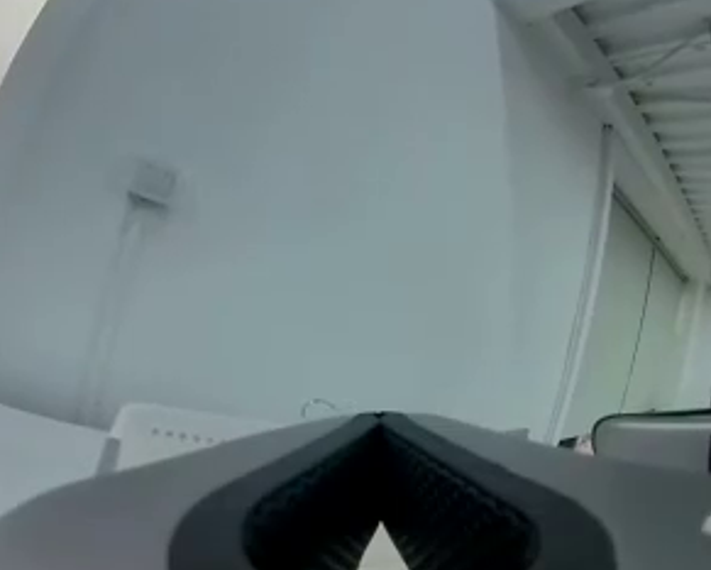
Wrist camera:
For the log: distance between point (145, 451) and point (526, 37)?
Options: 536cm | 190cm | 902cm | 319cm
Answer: 190cm
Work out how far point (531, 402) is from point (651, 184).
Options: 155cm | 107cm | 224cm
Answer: 224cm
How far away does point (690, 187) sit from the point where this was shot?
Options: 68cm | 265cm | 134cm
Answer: 265cm
